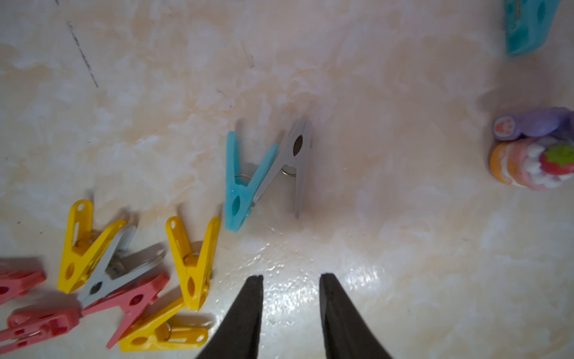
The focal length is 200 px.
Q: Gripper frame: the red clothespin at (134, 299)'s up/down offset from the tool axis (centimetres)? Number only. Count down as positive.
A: 4
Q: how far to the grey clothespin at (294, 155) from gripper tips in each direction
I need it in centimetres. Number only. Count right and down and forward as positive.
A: (0, -4, 6)
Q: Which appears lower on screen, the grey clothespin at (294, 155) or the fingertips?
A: the fingertips
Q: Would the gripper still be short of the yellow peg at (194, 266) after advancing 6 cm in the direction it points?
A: no
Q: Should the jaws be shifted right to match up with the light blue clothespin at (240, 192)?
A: no
